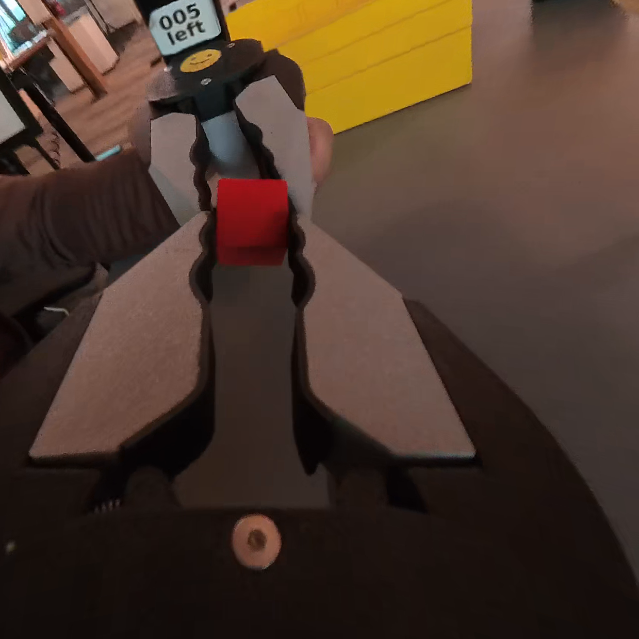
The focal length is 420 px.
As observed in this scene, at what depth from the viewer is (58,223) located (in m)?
0.368

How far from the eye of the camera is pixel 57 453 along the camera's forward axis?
0.061 meters

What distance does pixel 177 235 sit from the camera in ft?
0.364

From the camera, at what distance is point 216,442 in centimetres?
24.1

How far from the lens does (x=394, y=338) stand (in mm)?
89

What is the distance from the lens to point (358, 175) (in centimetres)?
33.9

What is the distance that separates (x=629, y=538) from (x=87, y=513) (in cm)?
17.9

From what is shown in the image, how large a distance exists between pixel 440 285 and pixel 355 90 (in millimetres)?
209

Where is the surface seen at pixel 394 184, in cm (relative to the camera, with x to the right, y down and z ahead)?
(5.5, -10.5, 31.6)

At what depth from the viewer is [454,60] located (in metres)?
0.336

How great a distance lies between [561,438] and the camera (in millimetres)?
192

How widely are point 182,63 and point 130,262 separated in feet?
0.731

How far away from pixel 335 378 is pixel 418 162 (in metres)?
0.286

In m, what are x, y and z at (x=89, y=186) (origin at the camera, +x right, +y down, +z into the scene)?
(-0.218, -0.126, 0.351)

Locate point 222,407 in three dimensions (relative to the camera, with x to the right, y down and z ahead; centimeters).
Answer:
(-6.0, 5.0, 25.3)

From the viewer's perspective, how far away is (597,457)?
18.4cm
